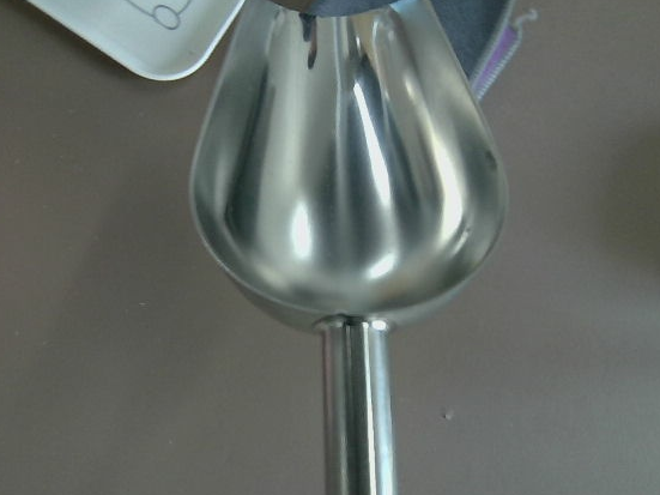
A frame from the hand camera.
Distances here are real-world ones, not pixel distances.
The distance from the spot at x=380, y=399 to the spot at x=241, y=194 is sixty-eight millimetres.
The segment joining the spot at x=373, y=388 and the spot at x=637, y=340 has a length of three hundred forty-seven millimetres.
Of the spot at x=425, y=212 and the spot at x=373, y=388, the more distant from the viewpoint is the spot at x=425, y=212.
